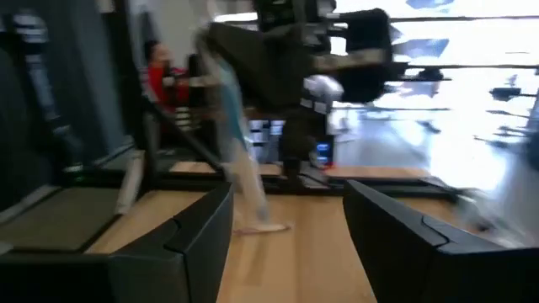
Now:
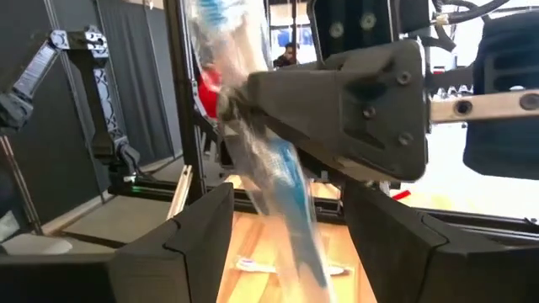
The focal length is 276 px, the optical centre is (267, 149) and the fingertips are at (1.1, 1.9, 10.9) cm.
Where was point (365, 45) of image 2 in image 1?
[281, 24]
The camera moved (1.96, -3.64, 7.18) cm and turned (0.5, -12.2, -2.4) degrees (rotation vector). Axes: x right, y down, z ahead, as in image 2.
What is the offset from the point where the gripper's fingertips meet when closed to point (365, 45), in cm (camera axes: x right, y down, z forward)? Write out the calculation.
Match in image 1: (281, 24)
Lens distortion: too large to triangulate
Depth ≈ 15.2 cm
Right of the camera = (x − centre x) × depth ÷ focal length = (365 − 267) × 15.2 ÷ 276 = 5.4 cm
Down from the camera = (y − centre y) × depth ÷ focal length = (45 − 149) × 15.2 ÷ 276 = -5.7 cm
Offset = (right, down, depth) − fingertips = (5.4, -5.7, 15.2) − (1.1, 1.9, 10.9) = (4.3, -7.6, 4.3) cm
Is that point where the fingertips would close? no
